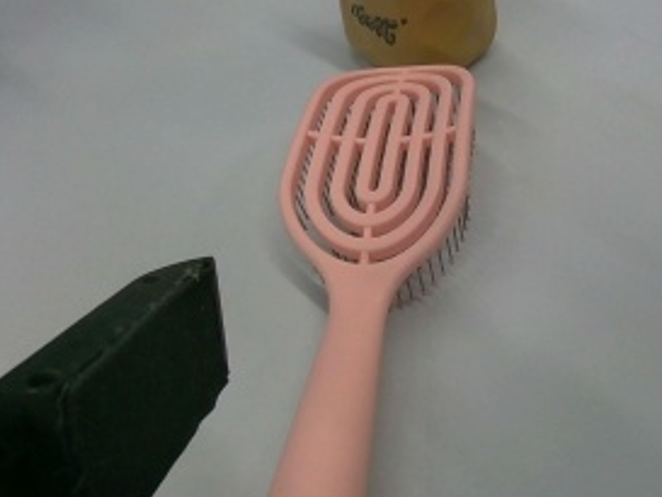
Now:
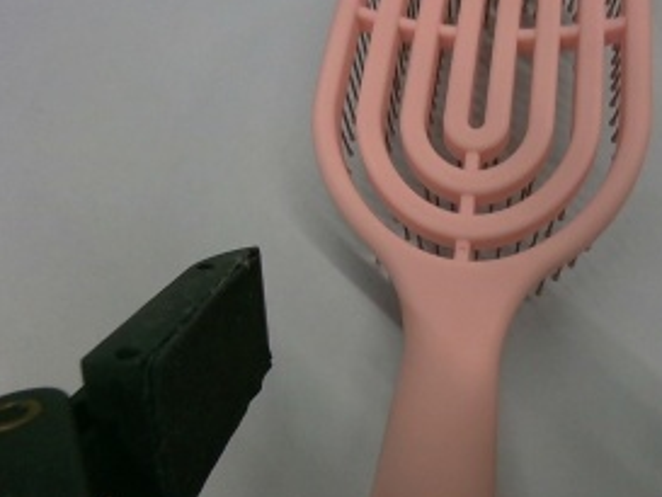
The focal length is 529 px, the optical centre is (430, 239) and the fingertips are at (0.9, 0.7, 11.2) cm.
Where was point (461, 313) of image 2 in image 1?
[360, 292]
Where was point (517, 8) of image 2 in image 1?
[401, 125]
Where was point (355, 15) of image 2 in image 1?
[306, 135]
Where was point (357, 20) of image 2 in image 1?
[307, 137]
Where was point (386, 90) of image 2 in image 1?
[323, 175]
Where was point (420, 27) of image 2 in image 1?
[344, 140]
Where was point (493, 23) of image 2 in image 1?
[387, 134]
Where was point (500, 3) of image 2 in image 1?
[392, 124]
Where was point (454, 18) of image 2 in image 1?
[365, 134]
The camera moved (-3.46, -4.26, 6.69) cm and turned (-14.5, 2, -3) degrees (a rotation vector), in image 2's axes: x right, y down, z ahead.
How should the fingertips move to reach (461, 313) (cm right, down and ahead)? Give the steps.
Same point in image 1: (360, 292)
Lens distortion: small
Without the rotation = (360, 292) rotated by (14.5, -2, 3) degrees = (341, 153)
Disparity in y = 153 - 313 = -160 px
Pixels from centre = 153 - 239 = -86 px
Depth = (focal length * move down - pixels from centre * move ahead) / disparity = (529 * (-4.26) - (-86) * 6.69) / (-160) = (-2253.54 - (-575.34)) / (-160) = -1678.2 / (-160) = 10.5 cm
Right of the camera = (x - centre x) * depth / focal length = (461 - 430) * 10.5 / 529 = 0.6 cm
Down from the camera = (y - centre y) * depth / focal length = (313 - 239) * 10.5 / 529 = 1.5 cm
Offset = (right, down, depth) - fingertips = (0.6, 1.5, 10.5) - (0.9, 0.7, 11.2) = (-0.3, 0.8, -0.7) cm
If I closed now, would that point be between the fingertips? yes
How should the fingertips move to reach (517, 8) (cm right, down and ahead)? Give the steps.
Same point in image 1: (401, 125)
Lens distortion: small
Without the rotation = (401, 125) rotated by (14.5, -2, 3) degrees = (389, -29)
Disparity in x = 389 - 517 = -128 px
Pixels from centre = 389 - 430 = -41 px
Depth = (focal length * move right - pixels from centre * move ahead) / disparity = (529 * (-3.46) - (-41) * 6.69) / (-128) = (-1830.34 - (-274.29)) / (-128) = -1556.05 / (-128) = 12.2 cm
Right of the camera = (x - centre x) * depth / focal length = (517 - 430) * 12.2 / 529 = 2.0 cm
Down from the camera = (y - centre y) * depth / focal length = (8 - 239) * 12.2 / 529 = -5.3 cm
Offset = (right, down, depth) - fingertips = (2.0, -5.3, 12.2) - (0.9, 0.7, 11.2) = (1.1, -6.0, 1.0) cm
If I closed now, would that point be between the fingertips? no
